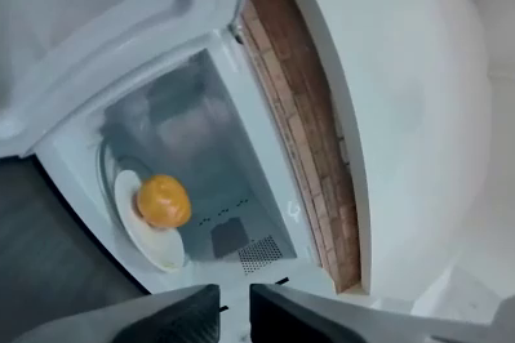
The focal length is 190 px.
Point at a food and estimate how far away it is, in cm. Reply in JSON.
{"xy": [163, 201], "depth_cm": 22.5}
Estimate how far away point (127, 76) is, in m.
0.15
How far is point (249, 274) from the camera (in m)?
0.28
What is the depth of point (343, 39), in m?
0.50
